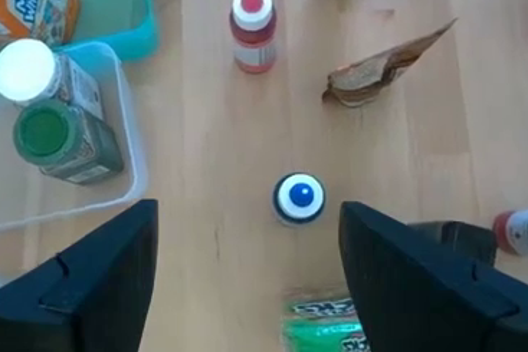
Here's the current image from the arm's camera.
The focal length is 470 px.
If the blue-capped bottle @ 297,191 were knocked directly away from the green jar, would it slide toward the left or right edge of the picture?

right

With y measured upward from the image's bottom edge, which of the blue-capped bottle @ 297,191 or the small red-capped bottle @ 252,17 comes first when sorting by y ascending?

the blue-capped bottle

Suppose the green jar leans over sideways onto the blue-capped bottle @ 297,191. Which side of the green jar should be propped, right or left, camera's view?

right

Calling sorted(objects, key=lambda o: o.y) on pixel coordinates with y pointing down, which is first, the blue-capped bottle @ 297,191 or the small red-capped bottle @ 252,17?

the small red-capped bottle

